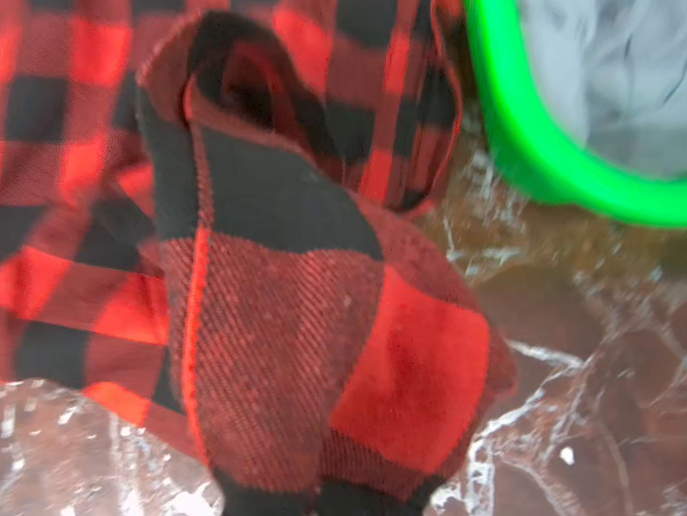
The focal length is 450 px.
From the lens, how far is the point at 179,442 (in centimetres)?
23.7

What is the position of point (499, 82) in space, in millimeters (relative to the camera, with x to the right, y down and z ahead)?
(63, -69, 200)

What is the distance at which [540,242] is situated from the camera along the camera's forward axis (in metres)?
0.291

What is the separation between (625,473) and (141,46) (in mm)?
364

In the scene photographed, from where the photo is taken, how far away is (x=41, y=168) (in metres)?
0.250

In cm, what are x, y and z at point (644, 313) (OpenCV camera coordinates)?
(16.5, 2.8, 29.0)

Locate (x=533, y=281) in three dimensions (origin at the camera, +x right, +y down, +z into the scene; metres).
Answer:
(0.106, 0.012, 0.286)

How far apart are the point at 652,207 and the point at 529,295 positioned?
9.8 centimetres

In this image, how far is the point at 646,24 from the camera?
0.941 feet

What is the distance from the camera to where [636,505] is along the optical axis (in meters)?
0.271

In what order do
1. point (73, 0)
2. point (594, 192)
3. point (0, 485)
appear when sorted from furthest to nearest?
point (73, 0) > point (0, 485) > point (594, 192)

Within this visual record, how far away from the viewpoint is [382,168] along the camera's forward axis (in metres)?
0.276

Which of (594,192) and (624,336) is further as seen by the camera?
(624,336)

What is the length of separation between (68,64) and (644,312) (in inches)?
14.79

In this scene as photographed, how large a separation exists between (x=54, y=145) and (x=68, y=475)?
0.184 metres

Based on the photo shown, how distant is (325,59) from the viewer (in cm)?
27.9

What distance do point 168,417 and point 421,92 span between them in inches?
9.19

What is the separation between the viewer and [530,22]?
0.724ft

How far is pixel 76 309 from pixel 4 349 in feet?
0.147

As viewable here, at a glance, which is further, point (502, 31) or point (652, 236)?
point (652, 236)

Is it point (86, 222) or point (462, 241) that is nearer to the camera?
point (86, 222)

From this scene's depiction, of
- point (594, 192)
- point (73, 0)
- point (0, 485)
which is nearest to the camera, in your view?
point (594, 192)

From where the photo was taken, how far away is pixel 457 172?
294mm
